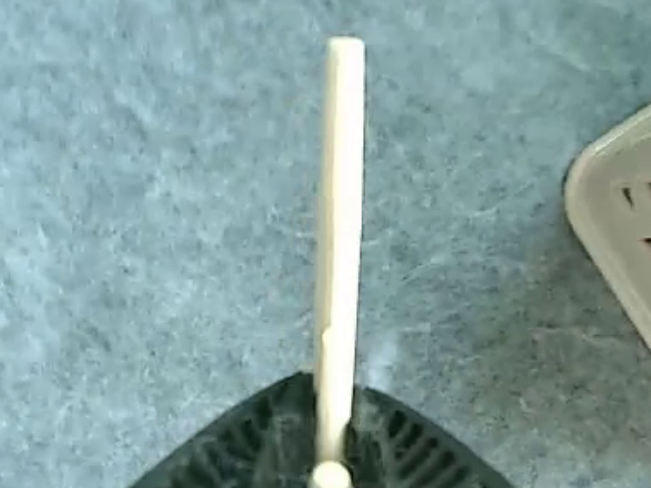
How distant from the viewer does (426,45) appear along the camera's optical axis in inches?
9.04

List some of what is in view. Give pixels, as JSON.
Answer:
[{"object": "wooden chopstick", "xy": [340, 218]}]

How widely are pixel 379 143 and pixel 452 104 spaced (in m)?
0.03

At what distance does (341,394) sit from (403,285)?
11.2 centimetres

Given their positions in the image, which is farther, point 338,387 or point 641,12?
point 641,12

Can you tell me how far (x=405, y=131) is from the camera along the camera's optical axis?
0.23m

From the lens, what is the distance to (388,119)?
0.23 meters

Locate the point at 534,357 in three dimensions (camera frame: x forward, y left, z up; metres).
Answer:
(0.233, -0.064, -0.035)

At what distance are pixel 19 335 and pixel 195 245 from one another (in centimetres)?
5.2

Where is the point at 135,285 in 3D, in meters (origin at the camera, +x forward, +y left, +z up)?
(0.221, 0.053, -0.012)

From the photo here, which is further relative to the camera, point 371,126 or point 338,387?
point 371,126

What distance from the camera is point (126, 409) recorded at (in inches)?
8.68

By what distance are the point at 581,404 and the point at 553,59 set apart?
0.11 meters

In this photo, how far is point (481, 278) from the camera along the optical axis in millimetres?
232

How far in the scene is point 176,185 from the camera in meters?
0.22

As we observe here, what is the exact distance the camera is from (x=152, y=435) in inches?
8.71

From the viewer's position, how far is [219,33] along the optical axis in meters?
0.22
